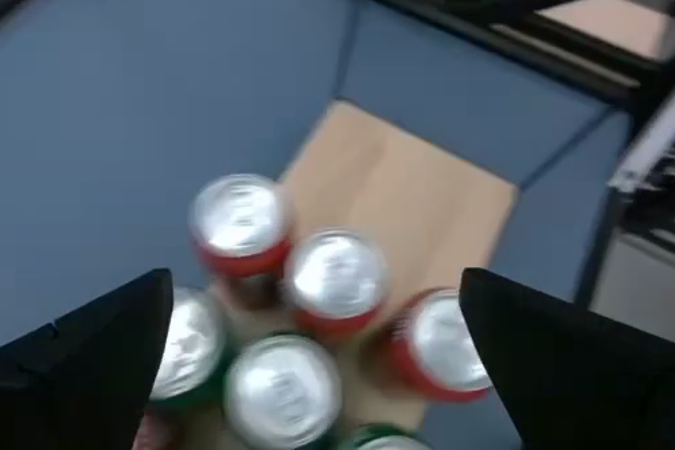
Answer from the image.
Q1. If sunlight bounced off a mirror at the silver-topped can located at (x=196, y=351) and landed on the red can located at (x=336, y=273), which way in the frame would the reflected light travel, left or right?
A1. right

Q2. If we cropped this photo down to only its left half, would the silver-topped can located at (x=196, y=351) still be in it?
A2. yes

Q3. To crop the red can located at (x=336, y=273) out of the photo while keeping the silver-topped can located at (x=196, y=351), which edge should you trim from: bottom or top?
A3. top

